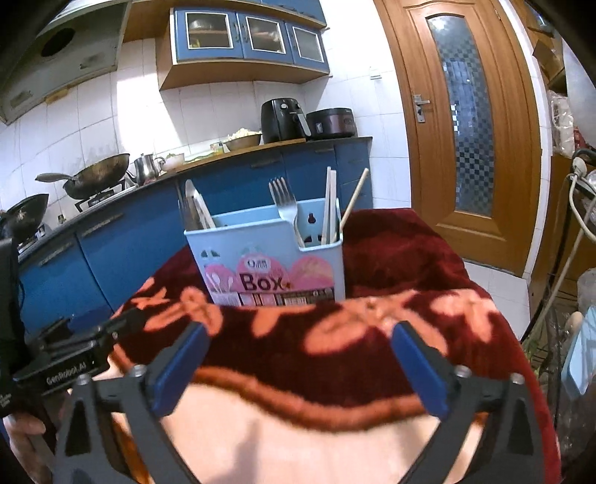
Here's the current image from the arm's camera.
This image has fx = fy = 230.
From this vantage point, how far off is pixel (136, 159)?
approx. 854 millimetres
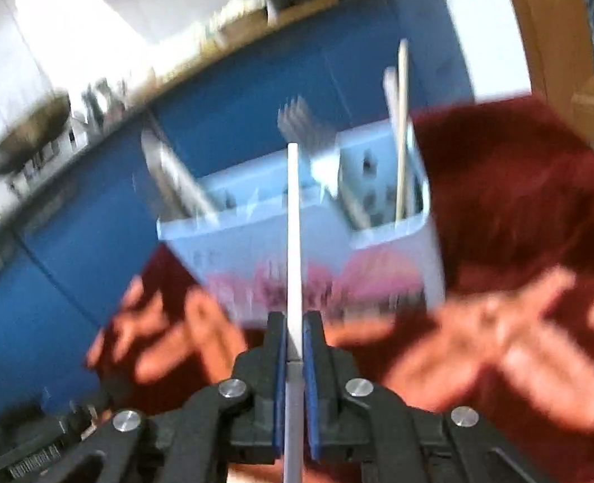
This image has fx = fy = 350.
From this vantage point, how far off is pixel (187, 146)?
approx. 695 millimetres
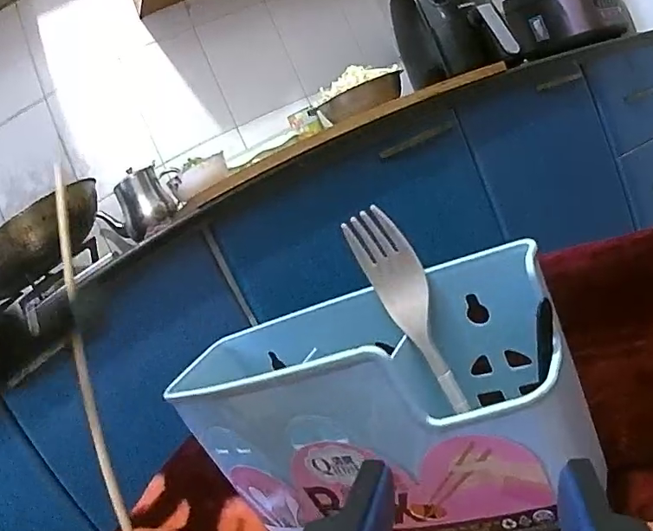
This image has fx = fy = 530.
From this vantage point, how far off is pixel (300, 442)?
approx. 215 millimetres
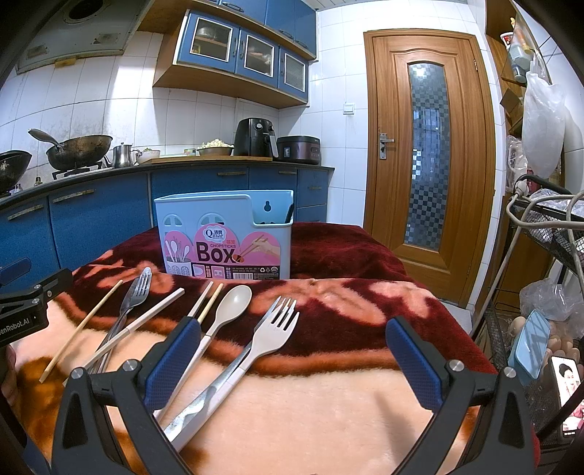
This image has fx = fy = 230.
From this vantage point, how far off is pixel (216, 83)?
approx. 978 millimetres
